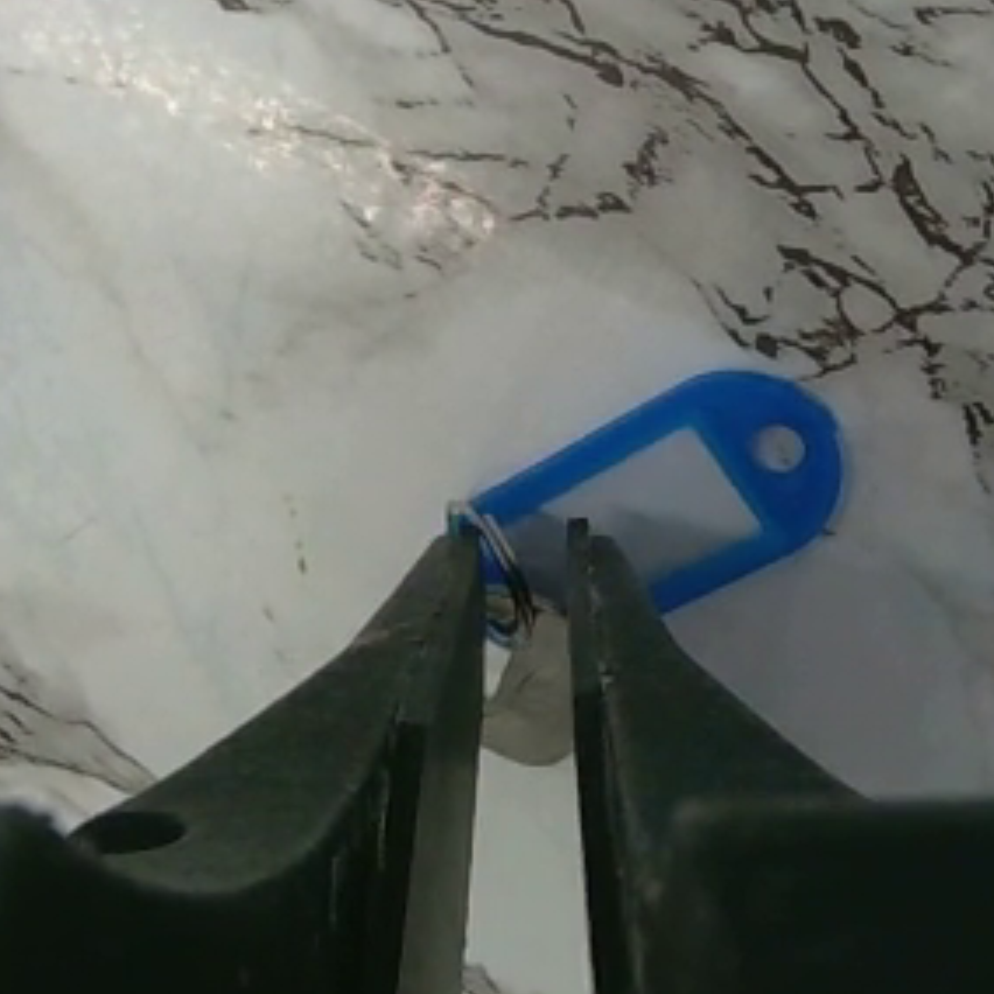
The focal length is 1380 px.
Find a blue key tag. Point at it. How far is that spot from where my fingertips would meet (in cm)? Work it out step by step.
Where the fingertips would meet: at (523, 564), depth: about 14.9 cm
Blue key tag: at (715, 481), depth: about 14.8 cm
Forward = object depth - fingertip depth = 14.8 - 14.9 = -0.1 cm
Right of the fingertips: about 2.1 cm
Down from the fingertips: about -0.9 cm
Distance = sqrt(forward^2 + right^2 + down^2) = sqrt((-0.1)^2 + 2.1^2 + (-0.9)^2) = 2.3 cm
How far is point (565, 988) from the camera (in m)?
0.18
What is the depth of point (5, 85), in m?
0.15
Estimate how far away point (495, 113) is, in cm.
14.1
